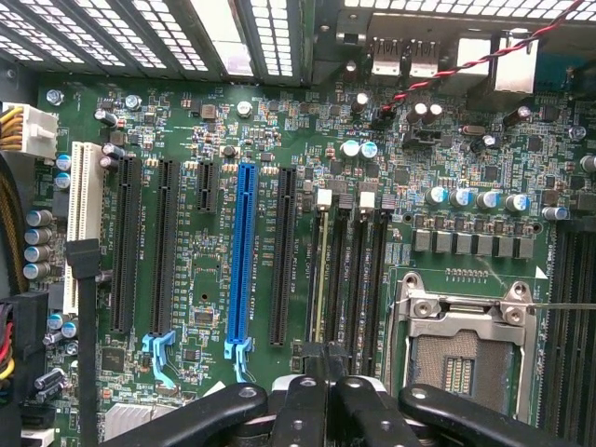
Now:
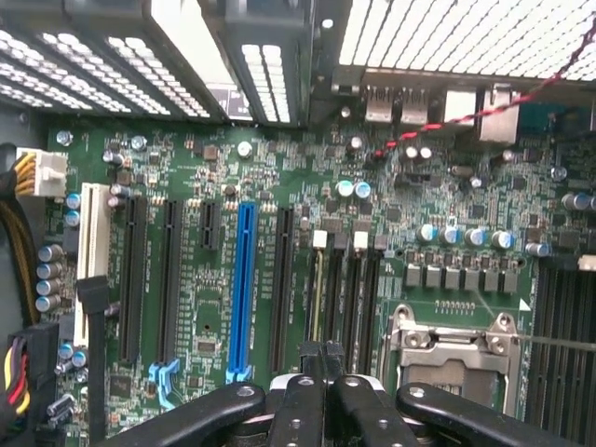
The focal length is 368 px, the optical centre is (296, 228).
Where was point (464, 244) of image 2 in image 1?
[476, 208]
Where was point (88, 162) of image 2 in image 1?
[79, 122]
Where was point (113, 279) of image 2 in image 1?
[105, 246]
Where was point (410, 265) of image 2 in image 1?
[419, 230]
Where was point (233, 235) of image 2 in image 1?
[232, 199]
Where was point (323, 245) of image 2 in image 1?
[328, 204]
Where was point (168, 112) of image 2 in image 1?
[163, 65]
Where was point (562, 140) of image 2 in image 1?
[581, 97]
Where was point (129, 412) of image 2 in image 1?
[122, 387]
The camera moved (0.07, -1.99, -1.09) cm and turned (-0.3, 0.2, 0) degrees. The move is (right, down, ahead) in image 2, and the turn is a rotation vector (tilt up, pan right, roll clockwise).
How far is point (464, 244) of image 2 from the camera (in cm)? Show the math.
Match in image 1: (476, 208)
Lens distortion: small
Corrected for the turn = (476, 208) rotated by (0.3, -0.2, 0) degrees = (474, 206)
Parallax in y = 206 − 244 = -38 px
Pixels from centre = 206 − 228 = -22 px
Depth = (focal length × move down − pixels from centre × move ahead) / parallax = (368 × (-1.99) − (-22) × (-1.09)) / (-38) = (-732.32 − 23.98) / (-38) = -756.3 / (-38) = 19.9 cm
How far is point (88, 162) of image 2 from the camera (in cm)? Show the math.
Match in image 1: (79, 122)
Lens distortion: small
Corrected for the turn = (79, 122) rotated by (0.3, -0.2, 0) degrees = (77, 120)
Parallax in y = 120 − 162 = -42 px
Pixels from centre = 120 − 228 = -108 px
Depth = (focal length × move down − pixels from centre × move ahead) / parallax = (368 × (-1.99) − (-108) × (-1.09)) / (-42) = (-732.32 − 117.72) / (-42) = -850.04 / (-42) = 20.2 cm
